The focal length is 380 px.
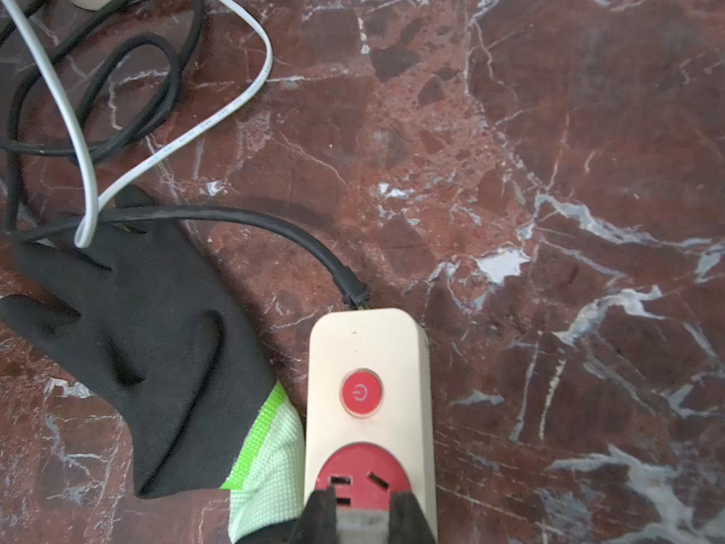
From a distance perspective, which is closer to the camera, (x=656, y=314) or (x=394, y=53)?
(x=656, y=314)

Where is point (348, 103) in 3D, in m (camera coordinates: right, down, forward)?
(-0.008, -0.091, 0.227)

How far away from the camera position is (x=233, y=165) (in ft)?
0.782

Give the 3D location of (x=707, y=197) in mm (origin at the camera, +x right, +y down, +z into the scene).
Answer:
(142, -28, 159)

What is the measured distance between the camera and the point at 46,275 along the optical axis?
22.9cm

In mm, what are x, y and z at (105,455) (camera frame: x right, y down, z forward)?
(-141, 94, 205)

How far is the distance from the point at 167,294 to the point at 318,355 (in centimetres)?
10.3

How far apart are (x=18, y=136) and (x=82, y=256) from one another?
0.545 feet

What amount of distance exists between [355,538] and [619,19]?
0.240 m

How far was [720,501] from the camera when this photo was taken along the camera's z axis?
13.0 cm

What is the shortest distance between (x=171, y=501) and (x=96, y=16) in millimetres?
347

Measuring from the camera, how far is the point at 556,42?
0.656ft

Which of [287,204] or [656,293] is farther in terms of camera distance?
[287,204]

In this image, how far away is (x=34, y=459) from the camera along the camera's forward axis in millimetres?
218

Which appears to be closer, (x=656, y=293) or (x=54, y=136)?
(x=656, y=293)

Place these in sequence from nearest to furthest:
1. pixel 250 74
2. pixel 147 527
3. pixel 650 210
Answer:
pixel 650 210, pixel 147 527, pixel 250 74

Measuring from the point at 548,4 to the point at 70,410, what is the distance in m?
0.340

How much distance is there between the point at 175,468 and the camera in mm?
178

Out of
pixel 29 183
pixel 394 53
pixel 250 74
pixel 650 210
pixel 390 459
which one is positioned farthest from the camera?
pixel 29 183

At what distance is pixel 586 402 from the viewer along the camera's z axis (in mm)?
150

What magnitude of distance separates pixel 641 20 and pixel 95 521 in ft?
1.186

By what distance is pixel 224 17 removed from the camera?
0.281 m

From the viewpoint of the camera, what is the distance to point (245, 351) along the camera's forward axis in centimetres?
18.2
